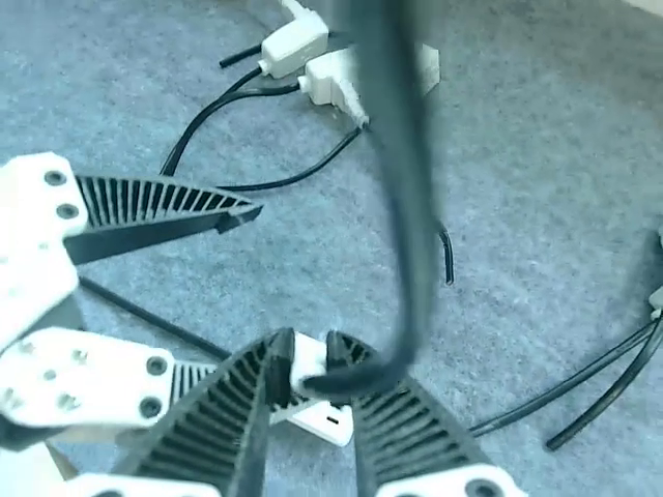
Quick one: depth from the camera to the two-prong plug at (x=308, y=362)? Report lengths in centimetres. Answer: 11.8
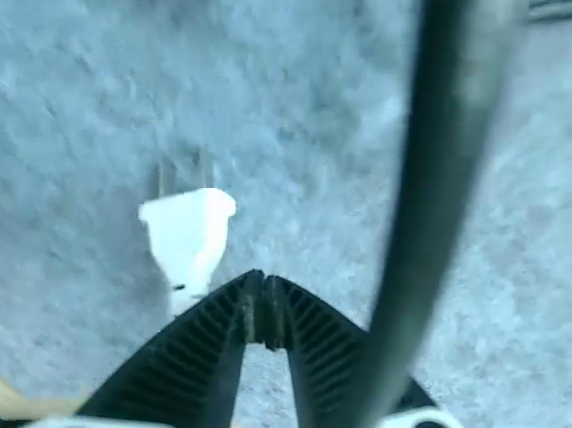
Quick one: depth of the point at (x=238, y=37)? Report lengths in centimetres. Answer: 12.2
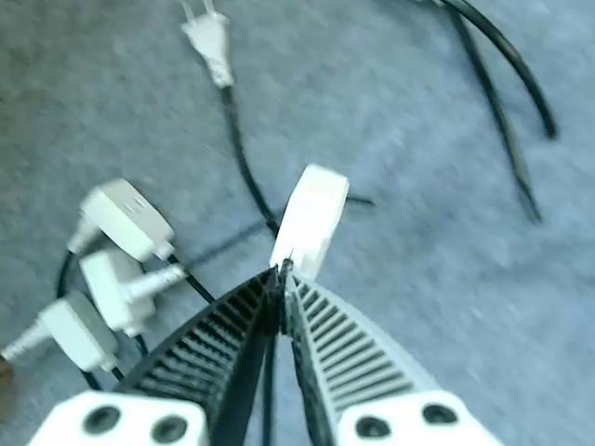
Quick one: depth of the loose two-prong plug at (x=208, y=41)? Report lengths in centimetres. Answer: 24.4
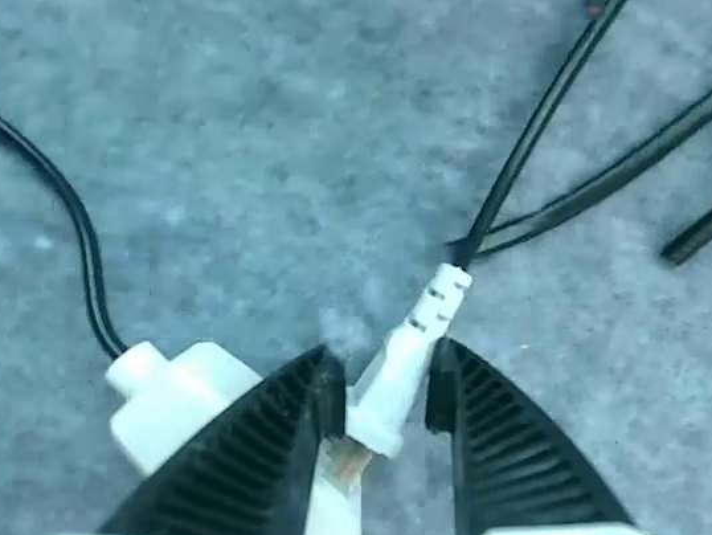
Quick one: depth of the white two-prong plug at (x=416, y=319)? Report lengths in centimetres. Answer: 12.8
